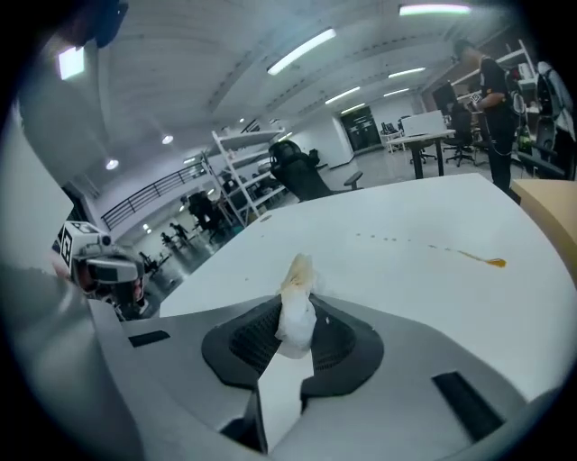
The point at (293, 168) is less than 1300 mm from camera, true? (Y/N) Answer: Y
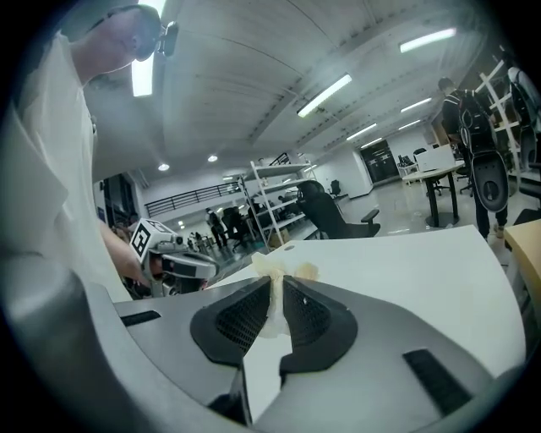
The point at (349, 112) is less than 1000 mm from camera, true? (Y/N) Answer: N
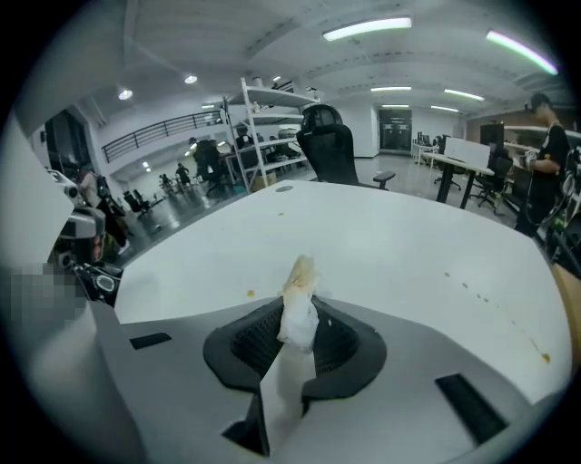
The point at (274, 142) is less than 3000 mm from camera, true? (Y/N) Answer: Y
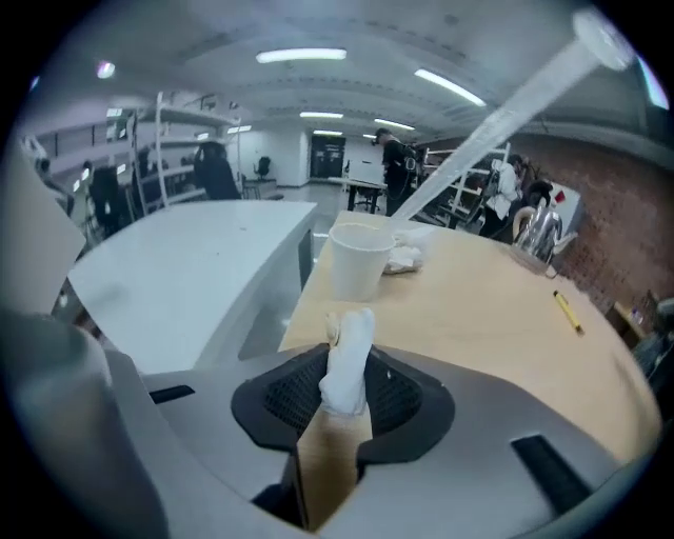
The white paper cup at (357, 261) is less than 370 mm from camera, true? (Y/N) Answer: Y
